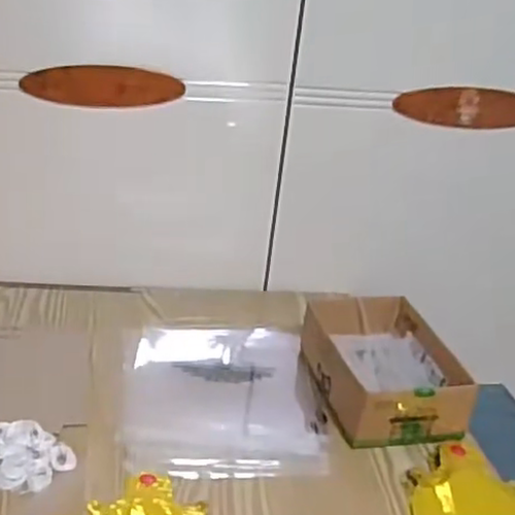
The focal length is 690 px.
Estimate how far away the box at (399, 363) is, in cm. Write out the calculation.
Edge pixels: (311, 376), (472, 377)
Real span ≈ 17.5 cm
Span in pixels = √((472 − 311)² + (377 − 376)²) = 161 px
Depth = focal length × real span / span in pixels = 690 × 17.5 / 161 = 75.0 cm
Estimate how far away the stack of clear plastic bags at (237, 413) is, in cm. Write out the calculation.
Edge pixels: (120, 418), (327, 418)
Real span ≈ 22.7 cm
Span in pixels = 327 − 120 = 207 px
Depth = focal length × real span / span in pixels = 690 × 22.7 / 207 = 75.7 cm
